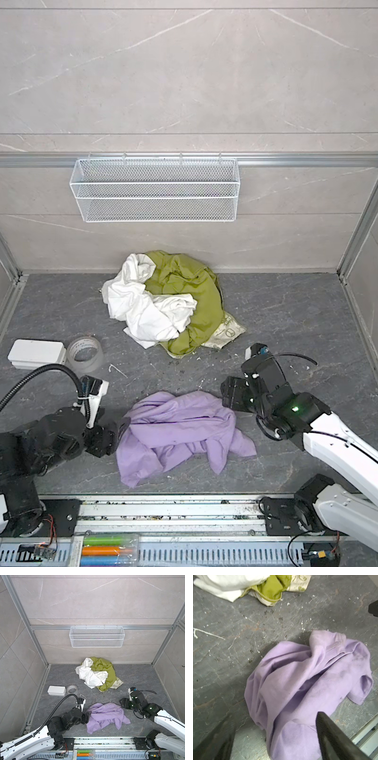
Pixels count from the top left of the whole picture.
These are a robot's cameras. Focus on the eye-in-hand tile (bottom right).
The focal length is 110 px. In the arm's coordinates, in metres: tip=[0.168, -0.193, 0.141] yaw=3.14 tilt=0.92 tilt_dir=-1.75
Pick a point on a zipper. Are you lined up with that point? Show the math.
Zipper: at (263, 596)
Spot straight below the gripper: (261, 718)
Error right in the image ≈ -0.005 m
Error up in the image ≈ 0.265 m
Image right, in the arm's axes = (cos(yaw), sin(yaw)) = (cos(3.14), sin(3.14)) = (-1.000, 0.002)
Image up, in the arm's axes = (-sin(yaw), cos(yaw)) = (-0.002, -1.000)
Move = error right × image right + error up × image up = -0.005 × (-1.000, 0.002) + 0.265 × (-0.002, -1.000) = (0.004, -0.265) m
Target = tip + move = (0.168, -0.193) + (0.004, -0.265) = (0.172, -0.458) m
Distance to move = √(0.004² + (-0.265)²) = 0.265 m
Lined up (within 0.02 m)? 0.265 ≥ 0.02, so no
